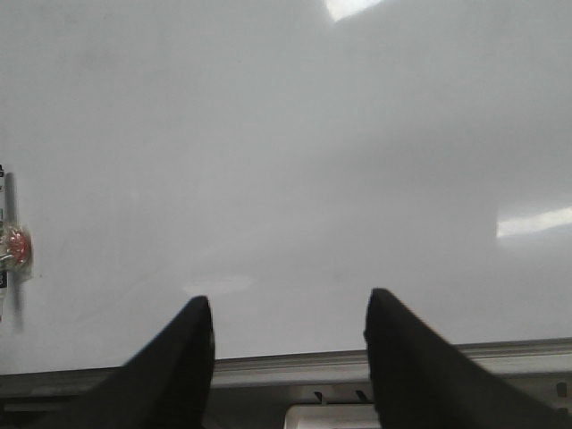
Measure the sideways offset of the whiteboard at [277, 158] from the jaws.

Left 6 mm.

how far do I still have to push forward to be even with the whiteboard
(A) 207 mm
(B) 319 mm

(A)

